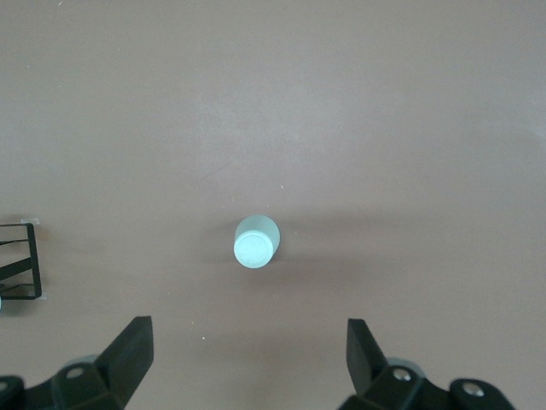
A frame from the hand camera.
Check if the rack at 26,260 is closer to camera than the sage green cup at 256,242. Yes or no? No
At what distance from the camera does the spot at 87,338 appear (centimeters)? Estimated at 58.5 cm.
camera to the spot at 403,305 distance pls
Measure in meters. Close to 0.566 m.
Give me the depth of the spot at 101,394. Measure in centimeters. Approximately 9.9 cm.
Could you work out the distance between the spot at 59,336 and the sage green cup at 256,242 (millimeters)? It's about 420 mm.
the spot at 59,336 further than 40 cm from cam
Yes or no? Yes
